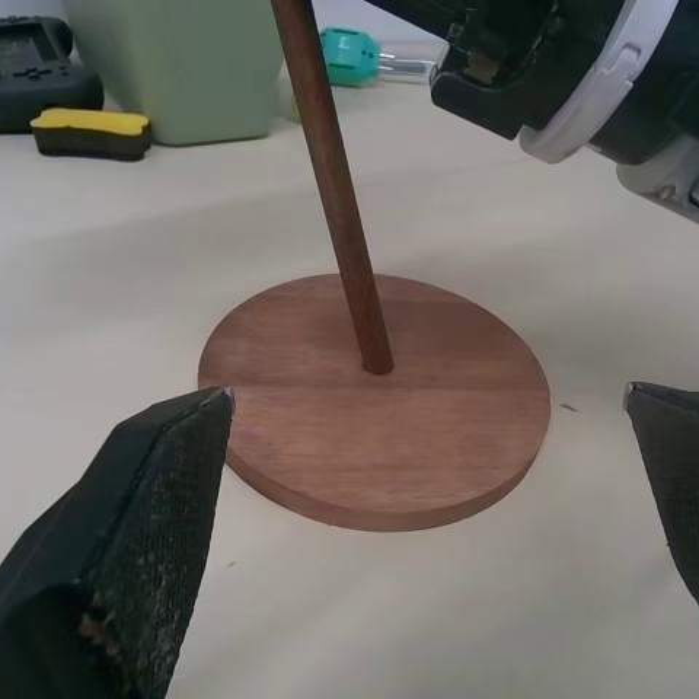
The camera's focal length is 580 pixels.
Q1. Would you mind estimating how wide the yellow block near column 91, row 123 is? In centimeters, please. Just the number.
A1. 3.2

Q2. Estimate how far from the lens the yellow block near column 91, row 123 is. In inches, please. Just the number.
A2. 15.0

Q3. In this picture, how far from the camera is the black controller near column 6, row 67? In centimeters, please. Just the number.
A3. 40.7

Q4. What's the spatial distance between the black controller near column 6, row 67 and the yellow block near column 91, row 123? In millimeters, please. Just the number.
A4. 93

